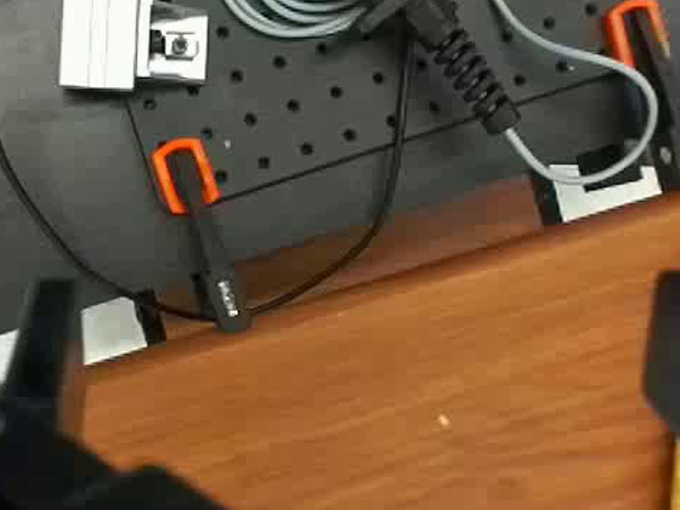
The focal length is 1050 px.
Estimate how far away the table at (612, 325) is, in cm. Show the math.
Physical size ≈ 16.3 cm
Endpoints: (582, 222), (667, 508)
Apparent size = √((667 − 582)² + (508 − 222)²) = 298 px
Depth = focal length × physical size ÷ apparent size = 1050 × 16.3 ÷ 298 = 57.4 cm
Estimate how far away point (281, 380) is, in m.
0.56
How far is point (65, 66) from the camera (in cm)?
55.4
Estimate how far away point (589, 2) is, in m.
0.58
